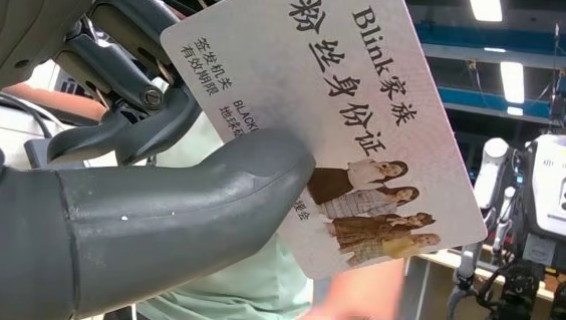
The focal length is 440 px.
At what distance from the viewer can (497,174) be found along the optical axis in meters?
1.693

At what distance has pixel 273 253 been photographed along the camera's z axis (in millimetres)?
741

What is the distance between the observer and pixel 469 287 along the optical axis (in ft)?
5.802

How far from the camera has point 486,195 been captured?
1697 mm
